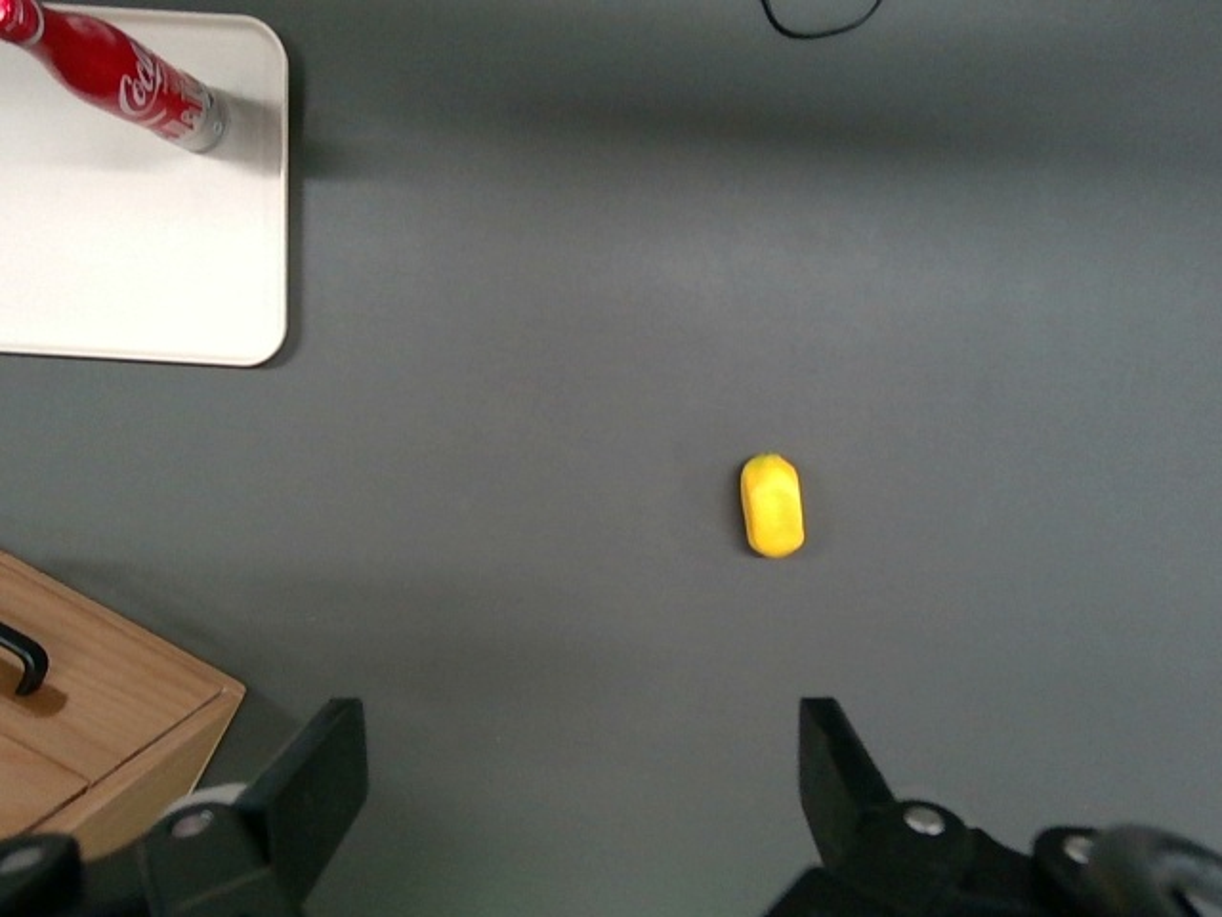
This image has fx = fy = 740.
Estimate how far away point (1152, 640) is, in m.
0.618
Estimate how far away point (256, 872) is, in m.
0.080
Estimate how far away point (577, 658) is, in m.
0.625
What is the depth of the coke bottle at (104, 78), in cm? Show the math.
Actual span ≈ 5.0 cm
Endpoints: (89, 103), (130, 38)
Span in pixels = √((130 − 89)² + (103 − 38)²) = 77 px
Depth = focal length × actual span / span in pixels = 740 × 5.0 / 77 = 48.1 cm
